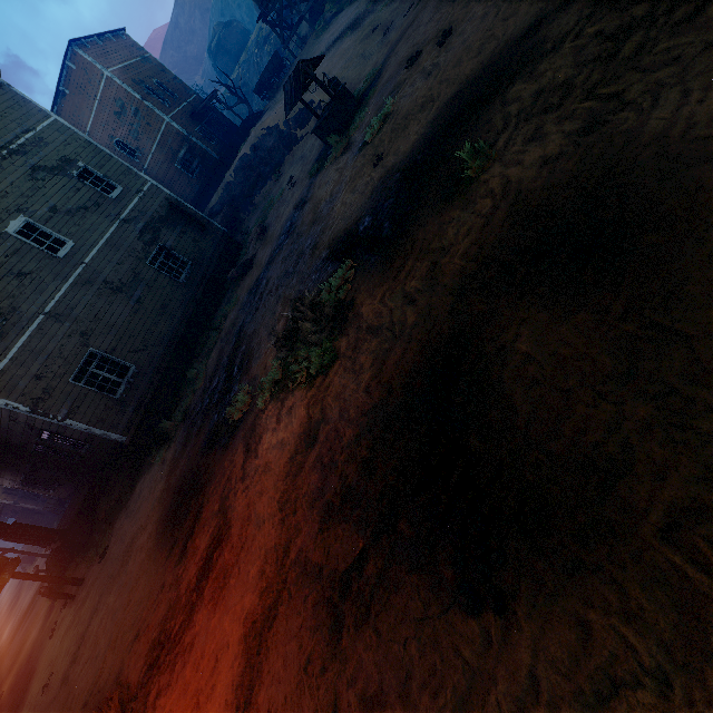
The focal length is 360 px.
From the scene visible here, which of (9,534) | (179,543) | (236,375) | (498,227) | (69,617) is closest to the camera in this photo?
(498,227)

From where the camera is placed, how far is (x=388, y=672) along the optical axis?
2666mm

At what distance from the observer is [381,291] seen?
5.23 metres

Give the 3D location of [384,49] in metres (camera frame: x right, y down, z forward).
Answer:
(1.14, -12.36, 14.36)

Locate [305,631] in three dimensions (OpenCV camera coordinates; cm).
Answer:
(-49, 268, 347)

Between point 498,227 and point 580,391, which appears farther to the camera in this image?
point 498,227

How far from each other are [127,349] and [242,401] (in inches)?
336

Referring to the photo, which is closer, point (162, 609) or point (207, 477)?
point (162, 609)

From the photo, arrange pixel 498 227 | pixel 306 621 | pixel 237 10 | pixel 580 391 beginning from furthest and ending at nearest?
pixel 237 10
pixel 498 227
pixel 306 621
pixel 580 391

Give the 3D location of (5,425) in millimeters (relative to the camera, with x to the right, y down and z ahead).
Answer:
(-11777, 2296, 11945)

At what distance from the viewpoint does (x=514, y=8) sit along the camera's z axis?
20.5 feet

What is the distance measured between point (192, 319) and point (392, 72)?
12.1m

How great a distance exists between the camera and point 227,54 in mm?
51719

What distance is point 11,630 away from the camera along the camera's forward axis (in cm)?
2086

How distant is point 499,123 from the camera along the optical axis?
4867mm

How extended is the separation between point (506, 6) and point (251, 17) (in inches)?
3172

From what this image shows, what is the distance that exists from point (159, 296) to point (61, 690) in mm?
12541

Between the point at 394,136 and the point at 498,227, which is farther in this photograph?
the point at 394,136

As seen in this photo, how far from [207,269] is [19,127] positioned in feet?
27.6

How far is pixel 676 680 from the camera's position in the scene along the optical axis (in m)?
1.63

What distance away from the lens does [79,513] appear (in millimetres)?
14023

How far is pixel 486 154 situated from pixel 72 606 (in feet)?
54.7

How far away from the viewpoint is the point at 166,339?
14688 mm
